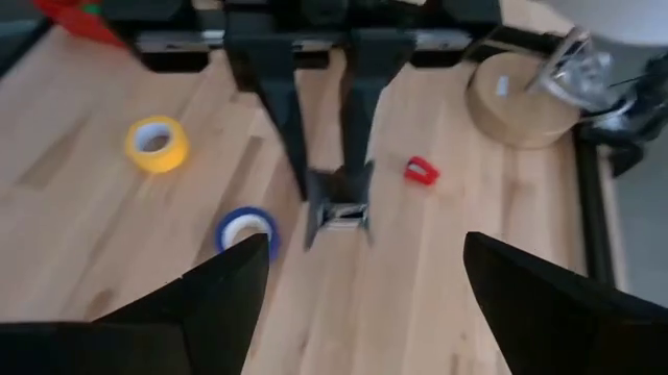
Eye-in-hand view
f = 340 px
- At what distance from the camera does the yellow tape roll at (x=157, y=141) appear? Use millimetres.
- The camera is 394 millimetres from the yellow tape roll at (x=157, y=141).
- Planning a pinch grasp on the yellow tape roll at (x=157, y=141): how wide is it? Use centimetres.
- Just about 6.1 centimetres.
